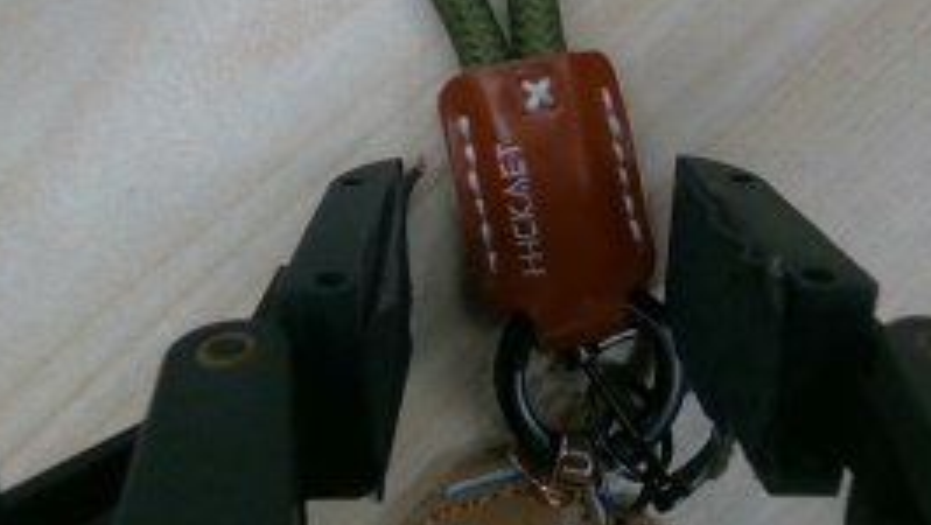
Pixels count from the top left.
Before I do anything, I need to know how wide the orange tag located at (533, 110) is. 2.3cm.
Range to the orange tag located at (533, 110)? 9.8cm.
